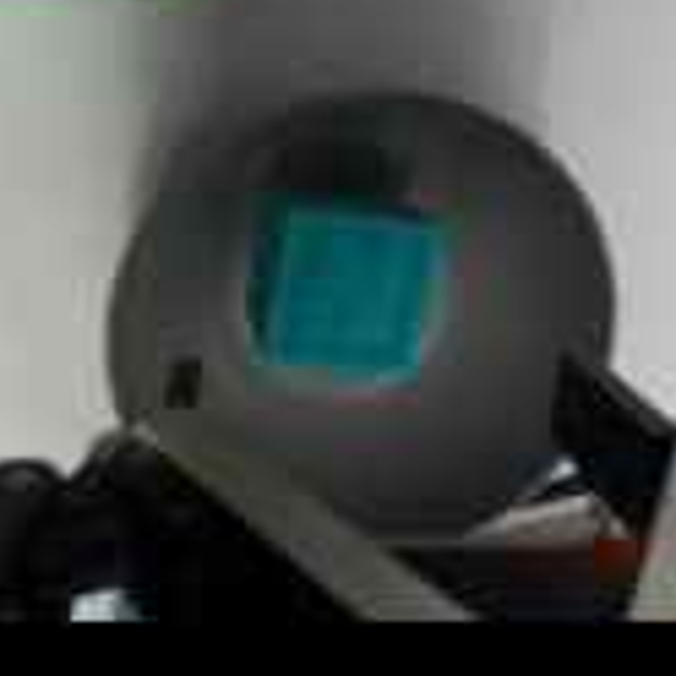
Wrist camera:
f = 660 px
What is the depth value of pixel (357,318)?
[1] 8.9 inches
[2] 5.1 inches
Answer: [1] 8.9 inches
Give me the range from the camera to the small teal-blue cube at (346,286).
[1] 19.0 inches
[2] 41.7 inches
[3] 8.7 inches
[4] 91.6 inches
Answer: [3] 8.7 inches
Give the depth of the round grey bowl at (526,275) relative to the camera.
[1] 9.8 inches
[2] 18.0 inches
Answer: [1] 9.8 inches
is pixel (57,275) further away than 4.7 inches from cam
[1] No
[2] Yes
Answer: [2] Yes
Pixel (482,313) nearer to the lens than pixel (68,29)?
[1] No
[2] Yes
Answer: [1] No
Any idea how far the round grey bowl at (526,275) is from the small teal-blue cube at (346,286)?
[1] 1.7 inches
[2] 2.8 inches
[3] 1.1 inches
Answer: [2] 2.8 inches
